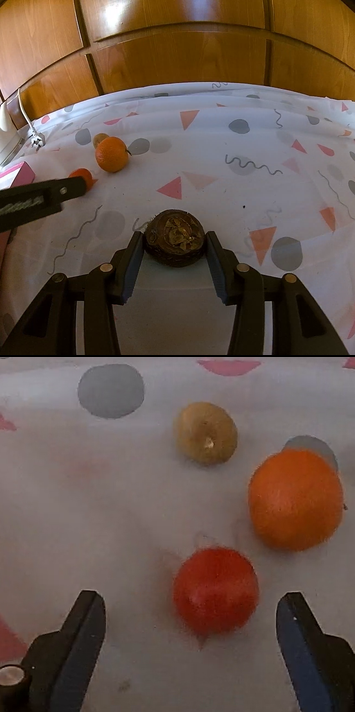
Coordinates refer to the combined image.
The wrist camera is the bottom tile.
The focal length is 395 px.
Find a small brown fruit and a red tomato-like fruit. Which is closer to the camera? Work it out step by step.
Small brown fruit: pixel (206, 433), depth ≈ 16.2 cm
Red tomato-like fruit: pixel (215, 591), depth ≈ 12.1 cm
Depths: 12.1 < 16.2
Closer to the camera: red tomato-like fruit
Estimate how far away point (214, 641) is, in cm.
13.0
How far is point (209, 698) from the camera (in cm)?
11.8
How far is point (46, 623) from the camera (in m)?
0.124
